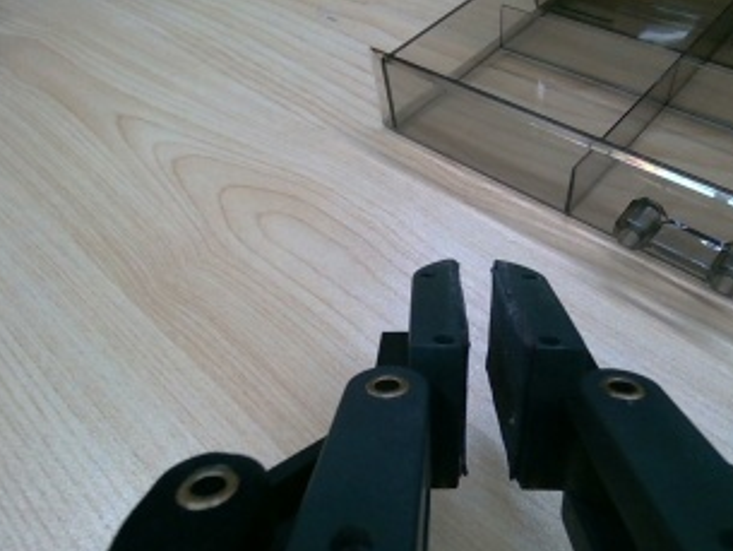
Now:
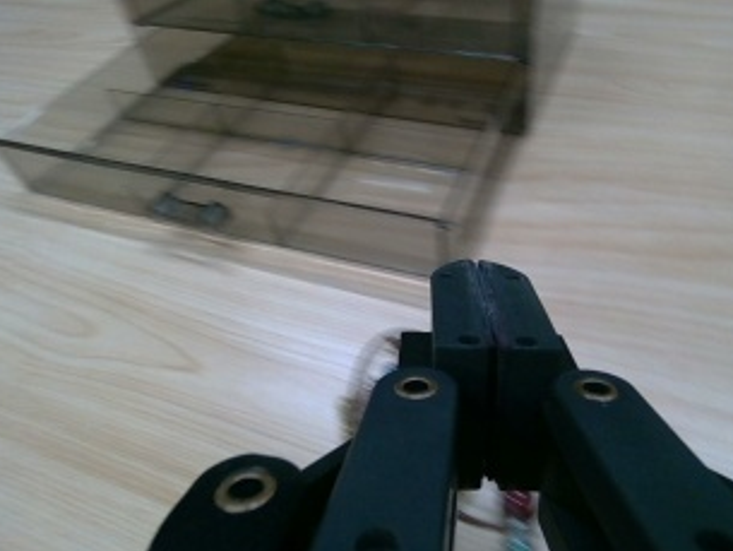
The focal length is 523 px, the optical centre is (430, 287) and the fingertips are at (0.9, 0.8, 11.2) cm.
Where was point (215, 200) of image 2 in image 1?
out of view
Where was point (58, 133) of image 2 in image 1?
[435, 58]
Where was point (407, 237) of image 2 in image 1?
out of view
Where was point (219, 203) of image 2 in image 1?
out of view
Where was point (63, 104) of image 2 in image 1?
[448, 22]
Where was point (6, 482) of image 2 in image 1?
out of view
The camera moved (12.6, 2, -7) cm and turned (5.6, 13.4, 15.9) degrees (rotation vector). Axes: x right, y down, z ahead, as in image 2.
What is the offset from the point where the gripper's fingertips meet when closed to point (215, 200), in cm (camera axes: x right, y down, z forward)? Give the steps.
Match in image 1: out of view, so can't triangulate
Depth by eye ≈ 20.6 cm
Right of the camera = (x - centre x) · depth / focal length = (215 - 430) · 20.6 / 523 = -8.5 cm
Down from the camera = (y - centre y) · depth / focal length = (200 - 287) · 20.6 / 523 = -3.4 cm
Offset = (right, down, depth) - fingertips = (-8.5, -3.4, 20.6) - (0.9, 0.8, 11.2) = (-9.4, -4.2, 9.4) cm
Between the fingers? no
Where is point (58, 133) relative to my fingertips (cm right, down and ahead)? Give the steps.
Match in image 1: (435, 58)
Lens distortion: small
Corrected for the turn = (435, 58) rotated by (-5.6, -13.4, -15.9) degrees = (257, 133)
Disparity in x = 257 - 58 = 199 px
Pixels from centre = 257 - 430 = -173 px
Depth = (focal length · move right - pixels from centre · move ahead) / disparity = (523 · 12.6 - (-173) · (-7)) / 199 = (6589.8 - 1211) / 199 = 5378.8 / 199 = 27.0 cm
Right of the camera ≈ -19.4 cm
Down from the camera ≈ -8.0 cm
Offset = (right, down, depth) - fingertips = (-19.4, -8.0, 27.0) - (0.9, 0.8, 11.2) = (-20.3, -8.8, 15.8) cm
Between the fingers? no
